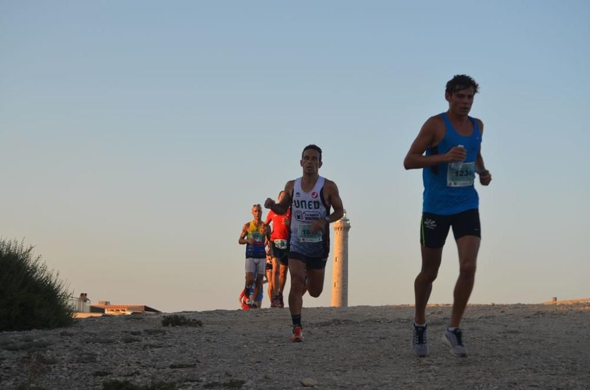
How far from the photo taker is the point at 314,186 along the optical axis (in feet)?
30.2

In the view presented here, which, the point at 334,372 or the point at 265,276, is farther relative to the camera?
the point at 265,276

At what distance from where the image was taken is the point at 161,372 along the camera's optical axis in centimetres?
723

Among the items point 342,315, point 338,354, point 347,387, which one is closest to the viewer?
point 347,387

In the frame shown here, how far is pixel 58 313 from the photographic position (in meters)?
11.3

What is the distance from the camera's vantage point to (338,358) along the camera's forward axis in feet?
25.9

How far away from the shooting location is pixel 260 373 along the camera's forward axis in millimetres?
7094

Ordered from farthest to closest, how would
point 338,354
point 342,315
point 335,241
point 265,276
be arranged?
point 335,241
point 265,276
point 342,315
point 338,354

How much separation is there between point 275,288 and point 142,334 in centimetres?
635

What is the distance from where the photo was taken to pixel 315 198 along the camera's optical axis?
30.0 ft

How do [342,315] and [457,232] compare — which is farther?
[342,315]

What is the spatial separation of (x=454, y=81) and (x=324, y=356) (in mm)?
2978

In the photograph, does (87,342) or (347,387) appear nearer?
(347,387)

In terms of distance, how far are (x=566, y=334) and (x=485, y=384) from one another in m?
3.46

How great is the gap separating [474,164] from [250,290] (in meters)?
9.88

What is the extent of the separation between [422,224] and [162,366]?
274 centimetres

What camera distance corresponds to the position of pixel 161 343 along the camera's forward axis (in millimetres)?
8828

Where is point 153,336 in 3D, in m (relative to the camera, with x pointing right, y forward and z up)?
(-1.68, 9.48, -1.68)

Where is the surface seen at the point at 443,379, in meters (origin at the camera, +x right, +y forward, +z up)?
(1.22, 6.55, -1.51)

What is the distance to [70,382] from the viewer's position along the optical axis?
691cm

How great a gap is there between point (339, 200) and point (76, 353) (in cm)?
336

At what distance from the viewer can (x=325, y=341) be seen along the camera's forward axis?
909 centimetres

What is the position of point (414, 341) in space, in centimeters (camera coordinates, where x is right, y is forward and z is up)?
(114, 766, -141)
